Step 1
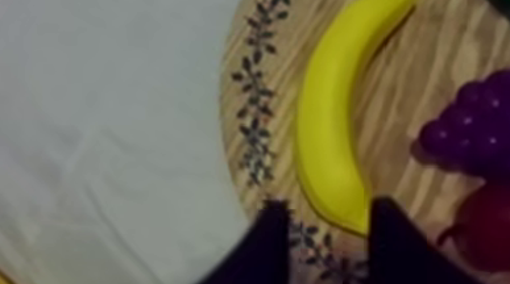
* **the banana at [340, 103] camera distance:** 0.28 m
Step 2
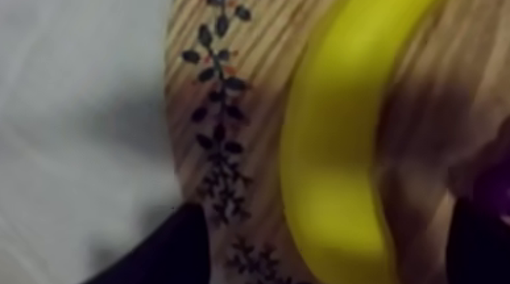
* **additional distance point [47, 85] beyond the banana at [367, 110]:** 0.06 m
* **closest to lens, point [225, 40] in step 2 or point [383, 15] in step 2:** point [383, 15] in step 2
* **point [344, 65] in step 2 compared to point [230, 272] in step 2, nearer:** point [344, 65] in step 2
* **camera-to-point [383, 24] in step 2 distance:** 0.17 m
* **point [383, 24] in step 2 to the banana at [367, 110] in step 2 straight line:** 0.03 m
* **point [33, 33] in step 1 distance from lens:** 0.41 m
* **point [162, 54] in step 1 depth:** 0.36 m
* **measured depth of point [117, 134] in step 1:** 0.36 m
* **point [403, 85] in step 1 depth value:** 0.30 m
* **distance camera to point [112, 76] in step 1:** 0.37 m
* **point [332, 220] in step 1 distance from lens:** 0.28 m
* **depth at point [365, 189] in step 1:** 0.27 m
